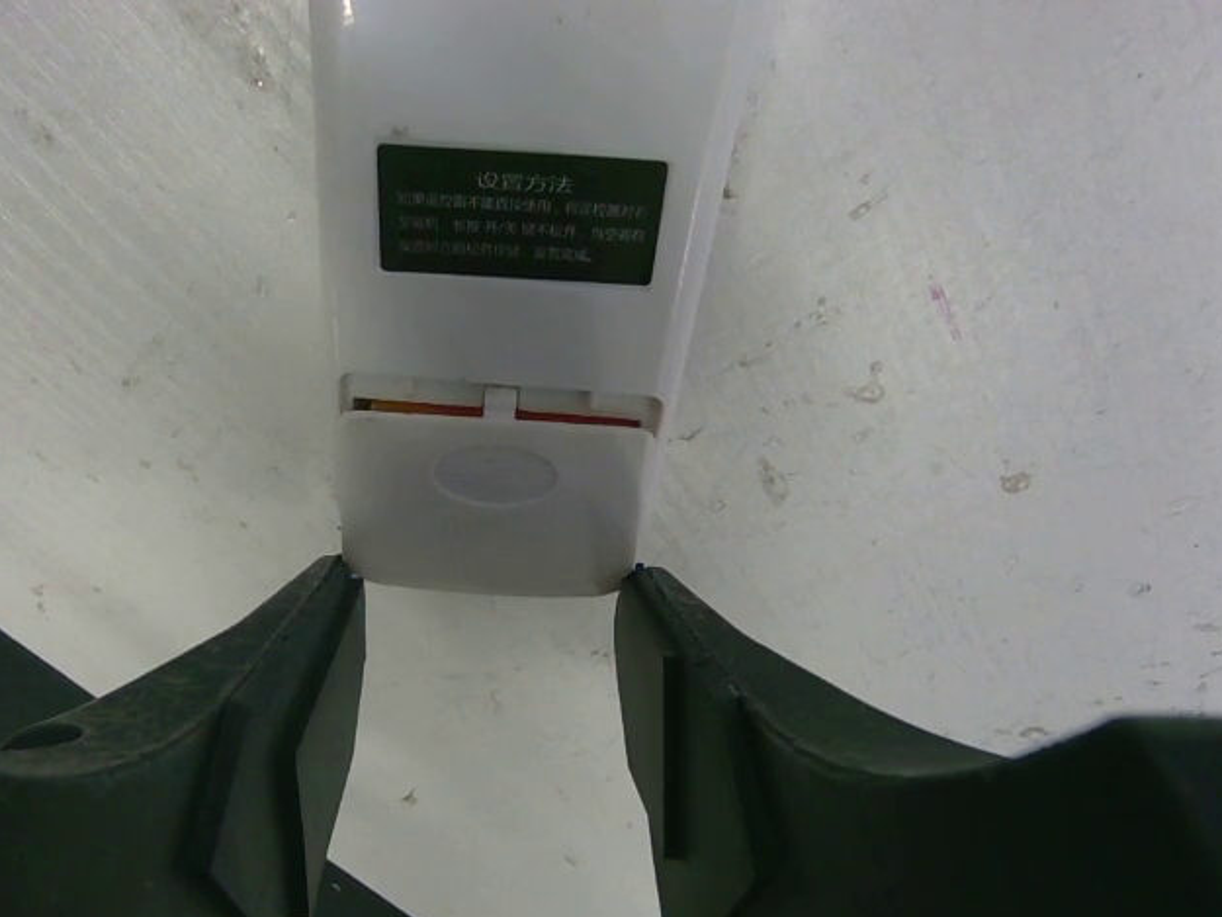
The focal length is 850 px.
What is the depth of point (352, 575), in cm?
13.2
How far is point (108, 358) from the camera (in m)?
0.145
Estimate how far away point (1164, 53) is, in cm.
11.4
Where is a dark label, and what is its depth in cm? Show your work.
Pixel: (538, 216)
Opposite edges: (380, 207), (657, 223)
Apparent size = √((657 - 380)² + (223 - 207)²) = 277 px
True size ≈ 3.6 cm
Depth = focal length × true size / apparent size = 850 × 3.6 / 277 = 11.0 cm
